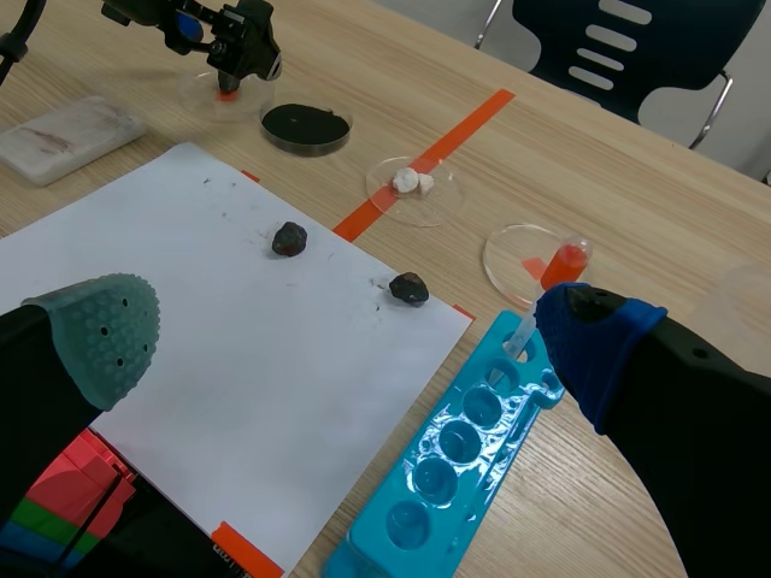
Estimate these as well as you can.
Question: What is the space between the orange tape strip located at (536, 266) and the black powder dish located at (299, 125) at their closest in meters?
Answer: 0.201 m

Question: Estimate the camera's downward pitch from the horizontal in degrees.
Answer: 53°

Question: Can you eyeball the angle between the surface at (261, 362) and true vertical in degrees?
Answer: 90°

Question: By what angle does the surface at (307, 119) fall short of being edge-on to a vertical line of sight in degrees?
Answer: 89°

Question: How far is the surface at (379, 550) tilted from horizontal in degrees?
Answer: 9°

